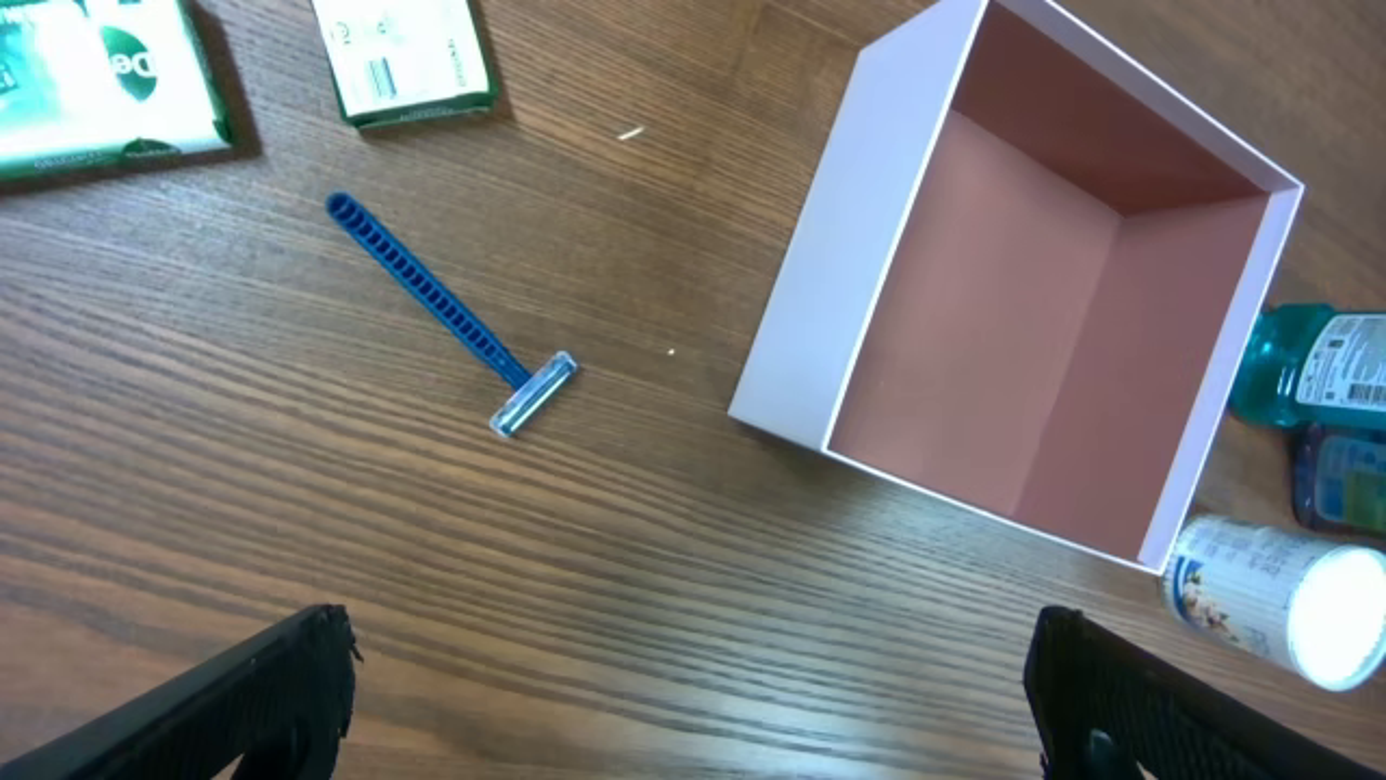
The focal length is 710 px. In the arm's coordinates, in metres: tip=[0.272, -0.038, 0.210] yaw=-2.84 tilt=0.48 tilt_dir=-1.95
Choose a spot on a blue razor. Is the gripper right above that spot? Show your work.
Blue razor: pixel (535, 386)
Going straight down, the gripper lands at: (533, 422)
Gap right in the picture ~ 0.000 m
Gap up in the picture ~ 0.017 m
Picture right, in the arm's axes = (cos(yaw), sin(yaw)) = (cos(-2.84), sin(-2.84)) = (-0.955, -0.297)
Picture up, in the arm's axes = (-sin(yaw), cos(yaw)) = (0.297, -0.955)
Move = gap right * picture right + gap up * picture up = 0.000 * (-0.955, -0.297) + 0.017 * (0.297, -0.955) = (0.005, -0.016) m
Goal = tip + move = (0.272, -0.038) + (0.005, -0.016) = (0.277, -0.054) m
Length of the move = sqrt(0.005**2 + (-0.016)**2) = 0.017 m
Lined up (within 0.02 m)? 0.017 < 0.02, so yes
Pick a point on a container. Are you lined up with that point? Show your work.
Container: pixel (1278, 592)
Going straight down, the gripper lands at: (533, 422)
Gap right in the picture ~ 0.389 m
Gap up in the picture ~ -0.099 m
Picture right, in the arm's axes = (cos(yaw), sin(yaw)) = (cos(-2.84), sin(-2.84)) = (-0.955, -0.297)
Picture up, in the arm's axes = (-sin(yaw), cos(yaw)) = (0.297, -0.955)
Move = gap right * picture right + gap up * picture up = 0.389 * (-0.955, -0.297) + (-0.099) * (0.297, -0.955) = (-0.401, -0.021) m
Goal = tip + move = (0.272, -0.038) + (-0.401, -0.021) = (-0.129, -0.059) m
Length of the move = sqrt((-0.401)**2 + (-0.021)**2) = 0.402 m
Lined up (within 0.02 m)? 0.402 >= 0.02, so no
